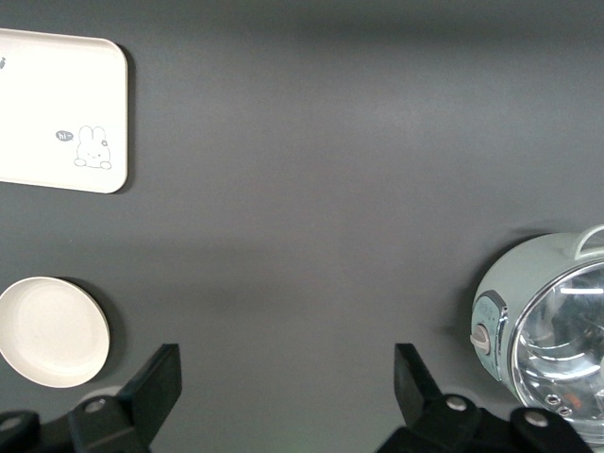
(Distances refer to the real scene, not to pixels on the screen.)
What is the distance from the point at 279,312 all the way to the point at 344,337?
11.4 cm

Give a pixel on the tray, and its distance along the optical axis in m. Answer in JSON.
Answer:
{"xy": [57, 109], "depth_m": 0.549}

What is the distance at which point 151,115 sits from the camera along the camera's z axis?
543 mm

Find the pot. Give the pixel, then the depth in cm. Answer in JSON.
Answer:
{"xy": [546, 329], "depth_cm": 52.5}

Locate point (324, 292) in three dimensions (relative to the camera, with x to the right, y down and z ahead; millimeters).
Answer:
(31, 102, 582)

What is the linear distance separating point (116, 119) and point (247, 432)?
0.568 meters

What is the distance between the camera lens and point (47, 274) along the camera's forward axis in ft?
1.994

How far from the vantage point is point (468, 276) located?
1.843 ft

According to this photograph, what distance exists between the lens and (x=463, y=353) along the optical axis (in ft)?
1.931

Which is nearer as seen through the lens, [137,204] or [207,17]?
[207,17]

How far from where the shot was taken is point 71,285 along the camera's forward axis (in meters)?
0.590

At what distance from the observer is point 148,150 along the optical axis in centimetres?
55.4

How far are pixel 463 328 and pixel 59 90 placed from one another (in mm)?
723

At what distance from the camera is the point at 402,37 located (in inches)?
19.64

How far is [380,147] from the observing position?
53.0 centimetres

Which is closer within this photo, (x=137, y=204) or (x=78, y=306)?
(x=137, y=204)

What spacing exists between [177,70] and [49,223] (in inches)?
12.82

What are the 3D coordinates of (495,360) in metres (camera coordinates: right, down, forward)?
(0.245, 0.171, 0.464)

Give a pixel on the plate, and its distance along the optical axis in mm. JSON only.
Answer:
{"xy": [53, 329], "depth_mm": 626}

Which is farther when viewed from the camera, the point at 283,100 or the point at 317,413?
the point at 317,413
